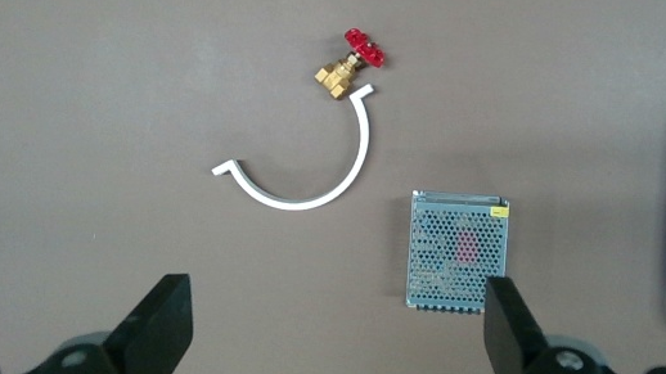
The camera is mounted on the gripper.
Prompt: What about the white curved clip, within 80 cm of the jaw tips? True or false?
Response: True.

